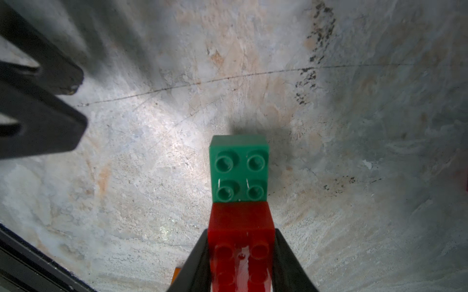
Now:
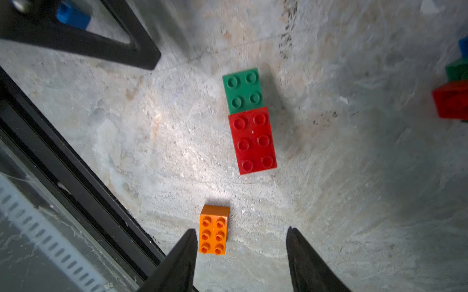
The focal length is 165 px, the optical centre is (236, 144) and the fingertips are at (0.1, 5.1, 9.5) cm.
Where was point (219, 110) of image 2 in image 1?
[199, 164]
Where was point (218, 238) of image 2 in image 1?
out of view
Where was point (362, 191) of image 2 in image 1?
[361, 256]
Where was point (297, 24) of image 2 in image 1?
[329, 55]
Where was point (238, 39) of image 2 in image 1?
[235, 67]
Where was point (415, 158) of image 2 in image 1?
[426, 228]
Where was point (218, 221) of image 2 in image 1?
out of view
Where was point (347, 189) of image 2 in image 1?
[347, 255]
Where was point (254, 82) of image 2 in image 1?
[261, 168]
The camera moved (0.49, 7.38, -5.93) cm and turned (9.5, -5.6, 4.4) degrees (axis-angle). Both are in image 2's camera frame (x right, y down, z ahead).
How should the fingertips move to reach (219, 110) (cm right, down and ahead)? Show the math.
In image 1: (199, 164)
Lens distortion: small
Corrected for the turn = (199, 164) rotated by (-9.5, 5.6, -4.4) degrees = (217, 194)
Parallax in y = 194 - 110 = 84 px
Pixels from centre = 194 - 144 = 50 px
Depth = (focal length * move down - pixels from centre * move ahead) / parallax = (165 * 7.38 - 50 * (-5.93)) / 84 = (1217.7 - (-296.5)) / 84 = 1514.2 / 84 = 18.0 cm
Right of the camera ~ -1.9 cm
Down from the camera ~ -3.5 cm
Offset = (right, down, depth) - fingertips = (-1.9, -3.5, 18.0) - (0.1, 5.1, 9.5) = (-2.0, -8.6, 8.5) cm
Between the fingers? no
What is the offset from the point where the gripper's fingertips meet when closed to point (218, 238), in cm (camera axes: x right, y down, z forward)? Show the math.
In image 1: out of view, so can't triangulate
Depth ~ 19.3 cm
Right of the camera ~ -2.2 cm
Down from the camera ~ 10.3 cm
Offset = (right, down, depth) - fingertips = (-2.2, 10.3, 19.3) - (0.1, 5.1, 9.5) = (-2.3, 5.2, 9.8) cm
Between the fingers? no
